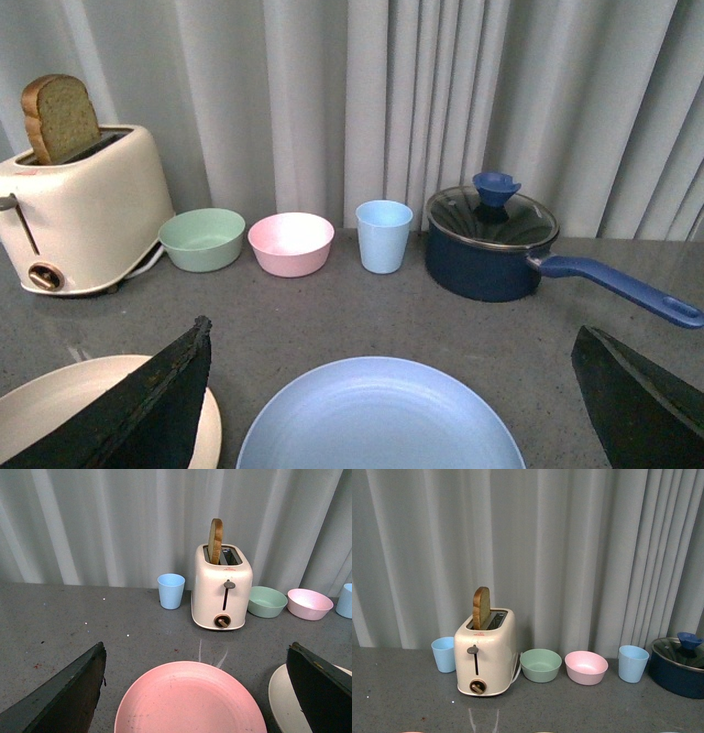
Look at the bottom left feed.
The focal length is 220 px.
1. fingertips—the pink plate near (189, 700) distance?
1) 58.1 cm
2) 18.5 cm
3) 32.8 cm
3)
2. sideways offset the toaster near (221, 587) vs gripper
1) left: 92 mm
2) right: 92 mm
2)
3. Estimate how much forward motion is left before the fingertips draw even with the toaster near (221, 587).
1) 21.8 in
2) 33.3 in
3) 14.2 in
3)
